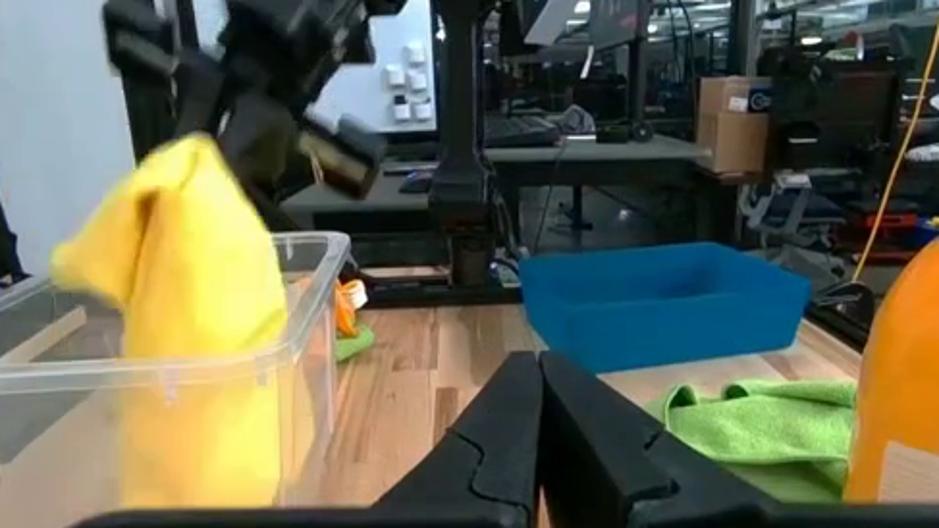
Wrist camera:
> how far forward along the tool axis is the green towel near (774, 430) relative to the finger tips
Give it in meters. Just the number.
0.248
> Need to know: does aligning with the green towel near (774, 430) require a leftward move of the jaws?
no
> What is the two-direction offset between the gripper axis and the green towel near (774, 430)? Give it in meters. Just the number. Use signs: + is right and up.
0.176, -0.183
